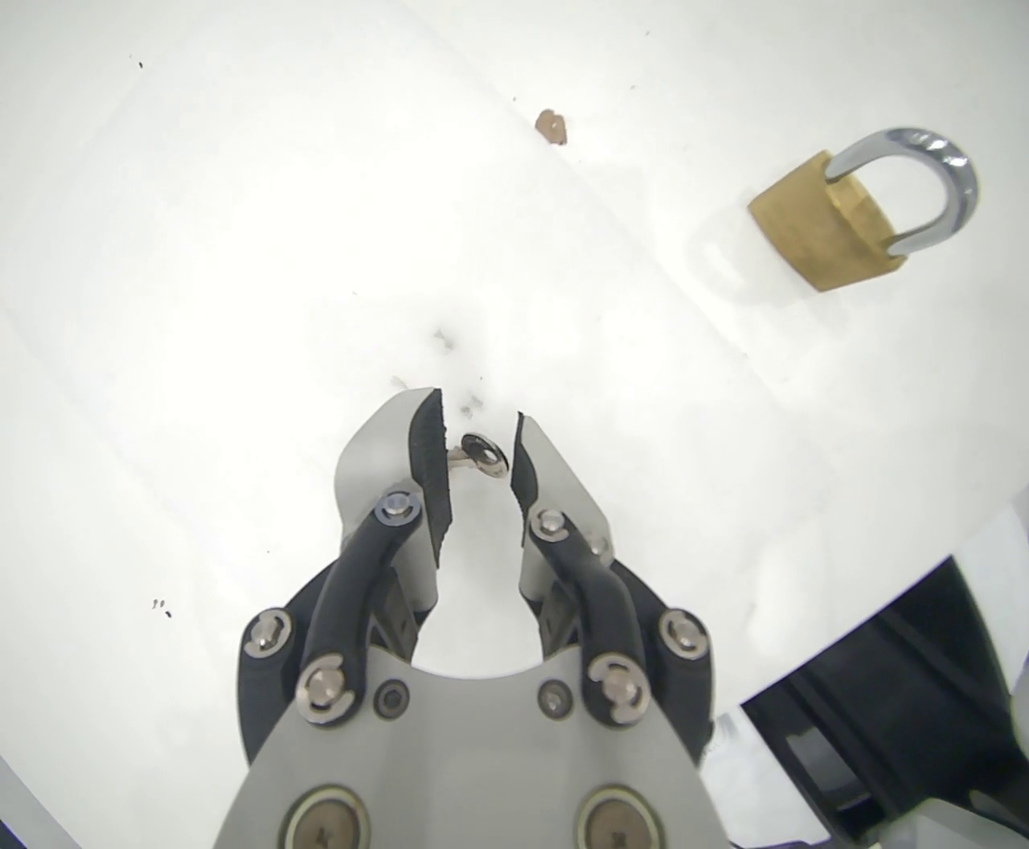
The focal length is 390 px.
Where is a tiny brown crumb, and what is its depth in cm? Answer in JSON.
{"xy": [551, 127], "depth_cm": 14.0}
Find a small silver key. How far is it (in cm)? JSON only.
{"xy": [484, 455], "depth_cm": 14.3}
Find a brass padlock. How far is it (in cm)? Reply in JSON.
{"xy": [828, 233], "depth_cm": 12.0}
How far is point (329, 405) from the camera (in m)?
0.151
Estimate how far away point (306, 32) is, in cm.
13.6
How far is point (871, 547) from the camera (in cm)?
15.4
